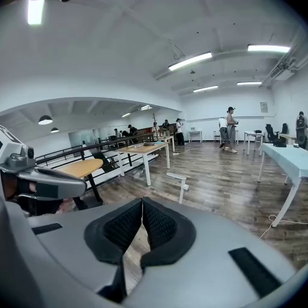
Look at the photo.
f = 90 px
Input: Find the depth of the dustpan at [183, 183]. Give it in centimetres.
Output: 54.0 centimetres
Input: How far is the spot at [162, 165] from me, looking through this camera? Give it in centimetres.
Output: 280.7 centimetres
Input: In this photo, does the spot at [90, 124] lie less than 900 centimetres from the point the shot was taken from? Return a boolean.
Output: true
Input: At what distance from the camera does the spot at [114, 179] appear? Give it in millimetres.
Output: 2199 millimetres
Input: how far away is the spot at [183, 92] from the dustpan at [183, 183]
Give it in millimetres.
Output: 6318 millimetres
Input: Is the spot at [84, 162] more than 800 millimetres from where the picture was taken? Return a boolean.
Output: true
